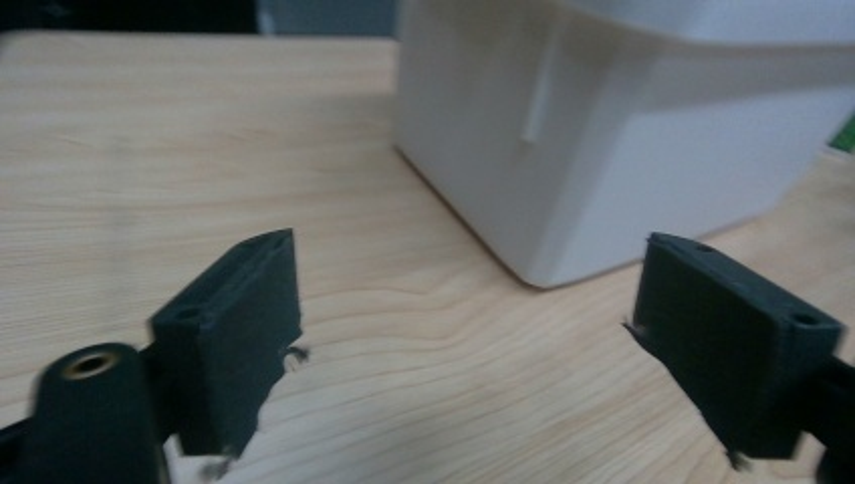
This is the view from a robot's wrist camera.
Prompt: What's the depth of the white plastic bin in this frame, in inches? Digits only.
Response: 6.3

